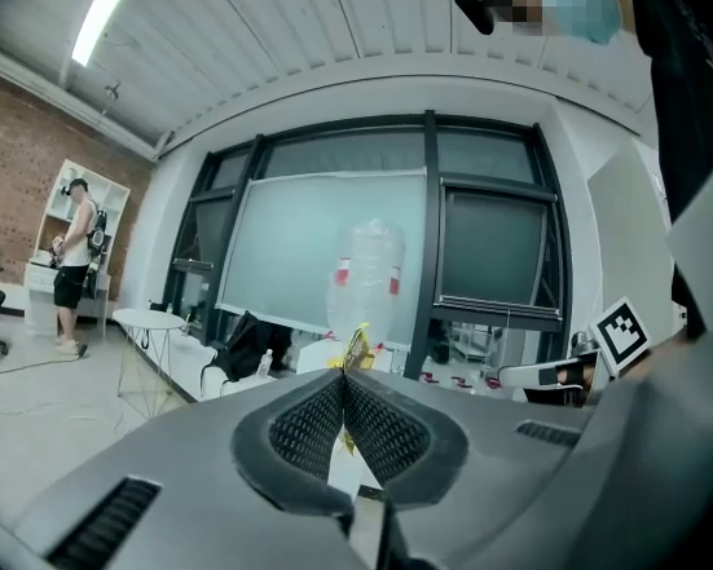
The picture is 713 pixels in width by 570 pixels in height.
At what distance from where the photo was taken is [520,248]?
1169mm

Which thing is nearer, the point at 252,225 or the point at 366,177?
the point at 366,177

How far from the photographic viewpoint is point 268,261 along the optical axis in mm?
1592

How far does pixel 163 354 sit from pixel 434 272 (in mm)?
2346

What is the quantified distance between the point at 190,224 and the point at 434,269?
2783 millimetres

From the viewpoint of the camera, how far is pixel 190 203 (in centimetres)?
194.3

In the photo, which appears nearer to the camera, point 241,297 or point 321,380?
point 321,380

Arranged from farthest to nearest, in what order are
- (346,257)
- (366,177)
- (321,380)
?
(366,177) > (346,257) > (321,380)

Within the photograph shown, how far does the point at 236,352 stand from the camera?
49.75 inches

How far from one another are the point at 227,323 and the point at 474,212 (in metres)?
2.353

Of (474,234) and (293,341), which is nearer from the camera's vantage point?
(474,234)

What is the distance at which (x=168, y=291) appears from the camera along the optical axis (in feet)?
6.191

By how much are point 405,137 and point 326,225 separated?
1105 mm

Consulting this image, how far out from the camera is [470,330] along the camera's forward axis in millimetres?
1257

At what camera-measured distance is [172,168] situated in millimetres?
1769

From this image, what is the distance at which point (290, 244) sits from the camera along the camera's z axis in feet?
5.096

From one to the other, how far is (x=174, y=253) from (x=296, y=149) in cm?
203.8

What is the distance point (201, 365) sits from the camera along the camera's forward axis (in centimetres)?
121.4

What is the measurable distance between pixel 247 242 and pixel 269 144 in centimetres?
128.9

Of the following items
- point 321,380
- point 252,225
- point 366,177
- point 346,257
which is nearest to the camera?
point 321,380

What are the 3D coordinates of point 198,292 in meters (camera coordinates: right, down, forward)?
(-1.844, 0.112, 1.886)

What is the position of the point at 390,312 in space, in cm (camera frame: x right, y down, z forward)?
(13.1, 10.6, 75.5)

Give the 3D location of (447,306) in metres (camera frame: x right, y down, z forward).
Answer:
(0.555, 0.137, 1.154)
